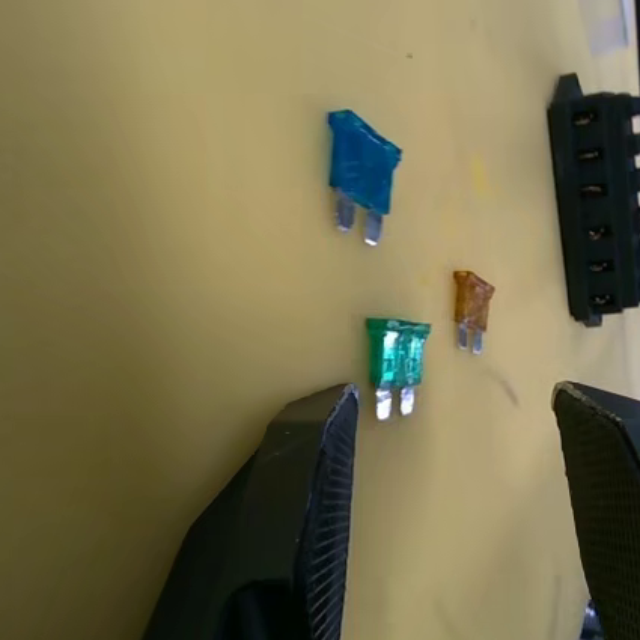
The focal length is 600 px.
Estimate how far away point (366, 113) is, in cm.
11.4
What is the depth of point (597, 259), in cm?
25.5
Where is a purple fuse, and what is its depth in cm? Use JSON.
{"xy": [366, 158], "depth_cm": 10.8}
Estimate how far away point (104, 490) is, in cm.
6.4
